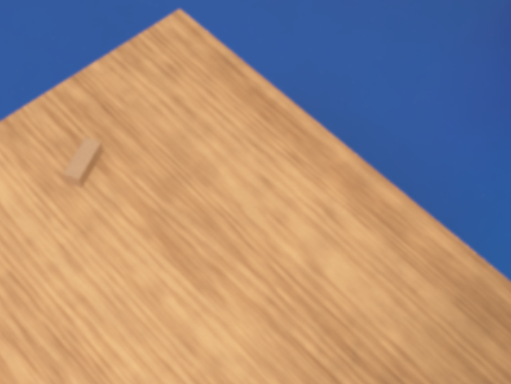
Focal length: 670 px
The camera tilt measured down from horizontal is 59°.
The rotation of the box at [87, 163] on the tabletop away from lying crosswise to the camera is 70°.
